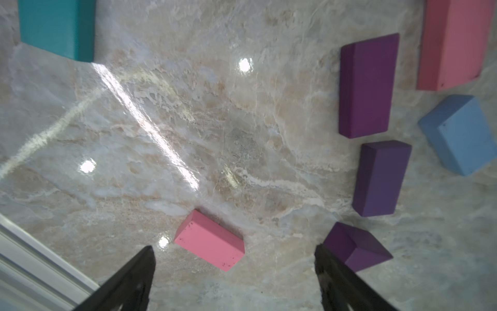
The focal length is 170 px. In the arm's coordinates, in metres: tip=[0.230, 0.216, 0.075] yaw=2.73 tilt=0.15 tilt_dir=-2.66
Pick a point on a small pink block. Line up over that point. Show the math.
Small pink block: pixel (201, 237)
Going straight down, the gripper lands at: (231, 189)
Gap right in the picture ≈ -0.028 m
Gap up in the picture ≈ -0.036 m
Picture right, in the arm's axes = (cos(yaw), sin(yaw)) = (cos(2.73), sin(2.73)) = (-0.916, 0.400)
Picture up, in the arm's axes = (-sin(yaw), cos(yaw)) = (-0.400, -0.916)
Move = gap right × picture right + gap up × picture up = -0.028 × (-0.916, 0.400) + (-0.036) × (-0.400, -0.916) = (0.040, 0.022) m
Goal = tip + move = (0.230, 0.216) + (0.040, 0.022) = (0.270, 0.238) m
Distance to move = √(0.040² + 0.022²) = 0.046 m
Lined up already (within 0.02 m)? 0.046 ≥ 0.02, so no
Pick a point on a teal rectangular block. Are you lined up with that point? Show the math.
Teal rectangular block: pixel (57, 23)
Going straight down, the gripper lands at: (231, 189)
Gap right in the picture ≈ -0.098 m
Gap up in the picture ≈ 0.111 m
Picture right, in the arm's axes = (cos(yaw), sin(yaw)) = (cos(2.73), sin(2.73)) = (-0.916, 0.400)
Picture up, in the arm's axes = (-sin(yaw), cos(yaw)) = (-0.400, -0.916)
Move = gap right × picture right + gap up × picture up = -0.098 × (-0.916, 0.400) + 0.111 × (-0.400, -0.916) = (0.045, -0.141) m
Goal = tip + move = (0.230, 0.216) + (0.045, -0.141) = (0.275, 0.075) m
Distance to move = √(0.045² + (-0.141)²) = 0.148 m
Lined up (within 0.02 m)? 0.148 ≥ 0.02, so no
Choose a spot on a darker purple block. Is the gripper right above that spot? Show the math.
Darker purple block: pixel (352, 244)
Going straight down, the gripper lands at: (231, 189)
Gap right in the picture ≈ 0.108 m
Gap up in the picture ≈ -0.043 m
Picture right, in the arm's axes = (cos(yaw), sin(yaw)) = (cos(2.73), sin(2.73)) = (-0.916, 0.400)
Picture up, in the arm's axes = (-sin(yaw), cos(yaw)) = (-0.400, -0.916)
Move = gap right × picture right + gap up × picture up = 0.108 × (-0.916, 0.400) + (-0.043) × (-0.400, -0.916) = (-0.082, 0.083) m
Goal = tip + move = (0.230, 0.216) + (-0.082, 0.083) = (0.148, 0.299) m
Distance to move = √((-0.082)² + 0.083²) = 0.117 m
Lined up (within 0.02 m)? 0.117 ≥ 0.02, so no
